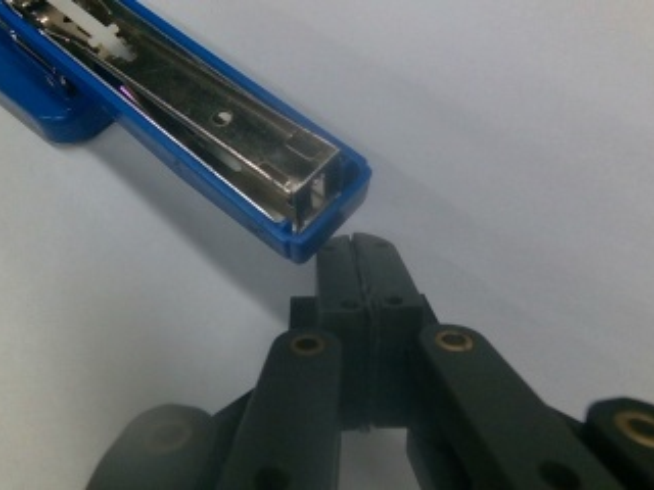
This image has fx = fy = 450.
The depth of the spot at pixel (518, 107) is 14.0 cm.
In camera coordinates, the spot at pixel (5, 60) has a depth of 12.7 cm.
The distance between the camera and the spot at pixel (170, 333) comes out to 10.9 cm.
The depth of the spot at pixel (176, 362) is 10.6 cm.
In terms of distance to the camera, between the spot at pixel (514, 99) and the spot at pixel (291, 182) the larger belongs to the spot at pixel (514, 99).
The photo places the spot at pixel (483, 295) at a depth of 11.6 cm.
From the spot at pixel (514, 99) to the spot at pixel (5, 60) it is 15.5 cm.
